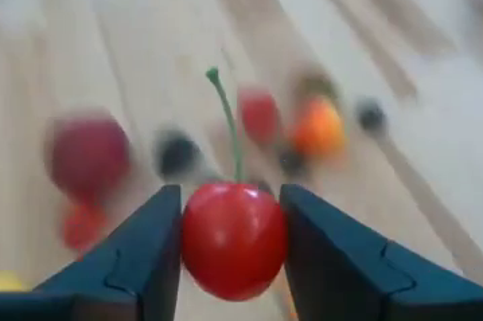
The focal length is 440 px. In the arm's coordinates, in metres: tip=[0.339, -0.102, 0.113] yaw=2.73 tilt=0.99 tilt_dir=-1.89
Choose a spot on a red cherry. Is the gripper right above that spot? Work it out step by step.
Red cherry: pixel (233, 238)
Where the gripper would land: (253, 320)
Error right in the image: about 0.001 m
Error up in the image: about -0.016 m (measured parallel to the ground, though from here the point appears above the landing spot)
Image right, in the arm's axes = (cos(yaw), sin(yaw)) = (cos(2.73), sin(2.73)) = (-0.916, 0.400)
Image up, in the arm's axes = (-sin(yaw), cos(yaw)) = (-0.400, -0.916)
Move = error right * image right + error up * image up = 0.001 * (-0.916, 0.400) + (-0.016) * (-0.400, -0.916) = (0.005, 0.015) m
New position = tip + move = (0.339, -0.102) + (0.005, 0.015) = (0.344, -0.087) m
Distance to move = sqrt(0.005^2 + 0.015^2) = 0.016 m
Lined up (within 0.02 m)? 0.016 < 0.02, so yes
